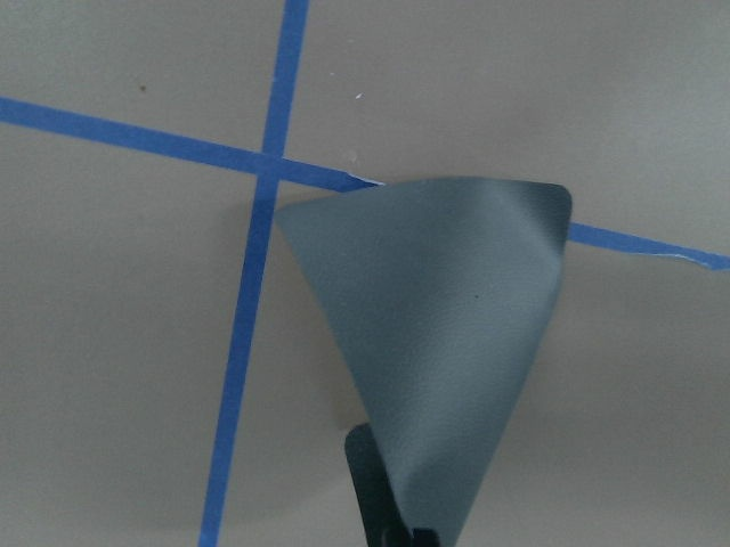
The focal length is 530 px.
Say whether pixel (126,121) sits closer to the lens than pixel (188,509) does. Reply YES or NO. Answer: YES
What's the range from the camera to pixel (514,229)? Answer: 25.3 cm
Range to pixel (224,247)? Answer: 24.0 cm
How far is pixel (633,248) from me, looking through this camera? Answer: 28.2 cm
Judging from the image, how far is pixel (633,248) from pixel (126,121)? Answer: 25.6 cm
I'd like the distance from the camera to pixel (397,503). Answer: 17.5 cm
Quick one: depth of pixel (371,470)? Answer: 18.9 cm
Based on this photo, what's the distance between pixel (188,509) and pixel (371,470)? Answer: 13.4 cm
